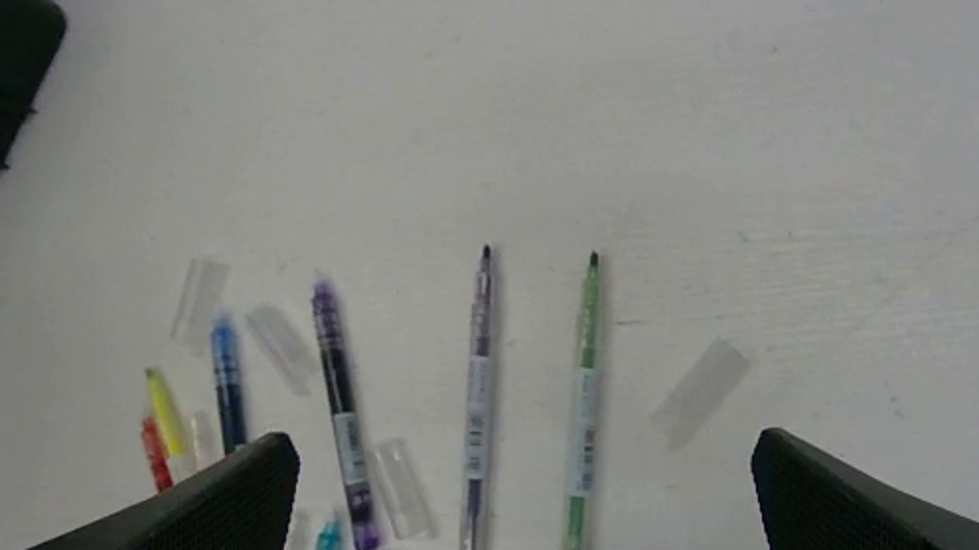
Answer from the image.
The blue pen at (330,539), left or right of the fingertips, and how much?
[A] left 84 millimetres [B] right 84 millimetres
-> A
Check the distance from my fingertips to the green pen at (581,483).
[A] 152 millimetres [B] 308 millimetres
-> A
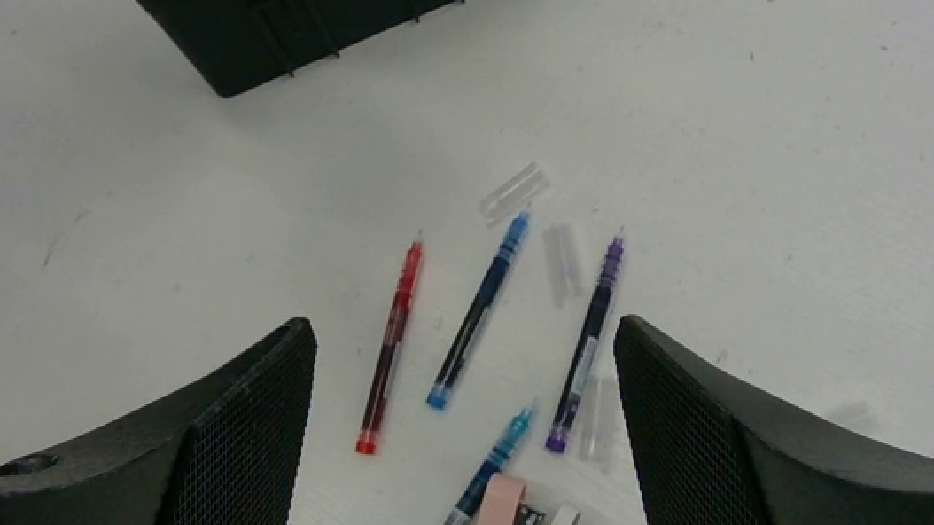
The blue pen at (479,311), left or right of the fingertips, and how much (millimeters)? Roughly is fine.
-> right 5 millimetres
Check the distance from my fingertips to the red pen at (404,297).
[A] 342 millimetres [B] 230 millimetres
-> B
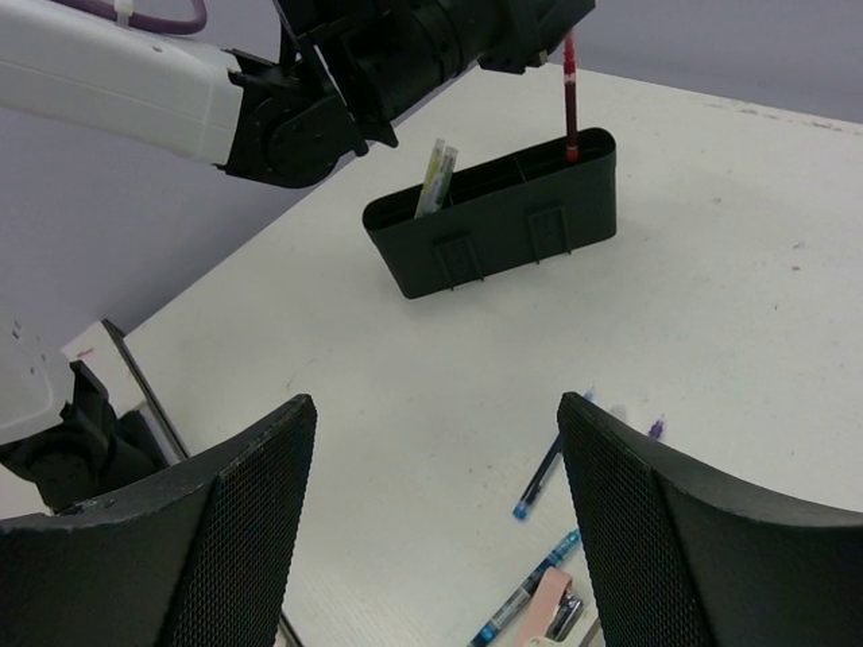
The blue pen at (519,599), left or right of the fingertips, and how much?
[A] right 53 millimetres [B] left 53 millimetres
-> A
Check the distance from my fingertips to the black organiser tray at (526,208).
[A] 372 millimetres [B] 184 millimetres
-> A
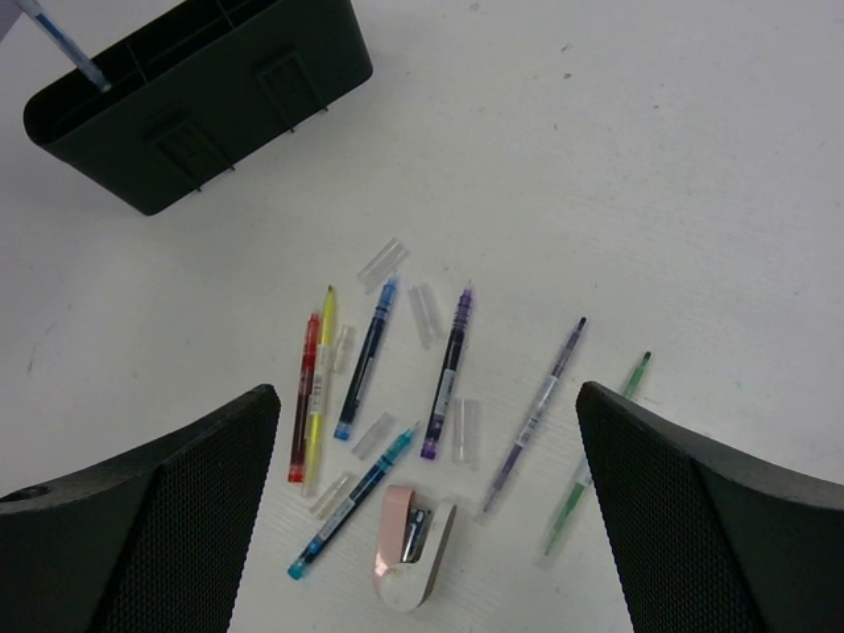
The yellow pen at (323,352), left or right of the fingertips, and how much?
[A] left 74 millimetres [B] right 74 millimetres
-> A
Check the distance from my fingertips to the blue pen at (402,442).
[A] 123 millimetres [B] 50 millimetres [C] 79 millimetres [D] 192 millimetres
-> D
